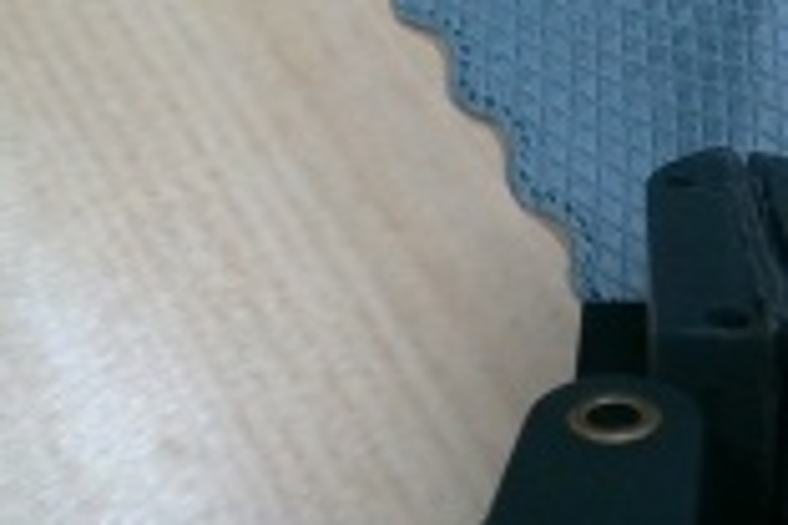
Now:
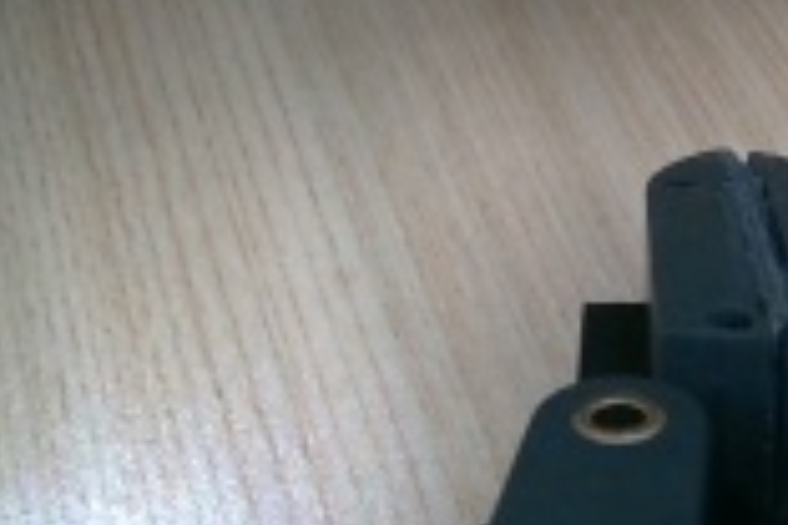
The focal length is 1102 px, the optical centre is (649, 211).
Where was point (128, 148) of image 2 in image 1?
out of view
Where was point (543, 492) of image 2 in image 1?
on the gripper
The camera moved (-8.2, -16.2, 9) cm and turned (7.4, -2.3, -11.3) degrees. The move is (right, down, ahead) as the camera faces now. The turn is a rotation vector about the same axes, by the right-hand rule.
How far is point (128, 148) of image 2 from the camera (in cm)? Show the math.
Match in image 1: out of view, so can't triangulate
Depth ≈ 11.9 cm
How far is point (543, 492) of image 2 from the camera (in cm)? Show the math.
Match in image 1: it moves with the camera, so can't triangulate
Depth ≈ 6.4 cm
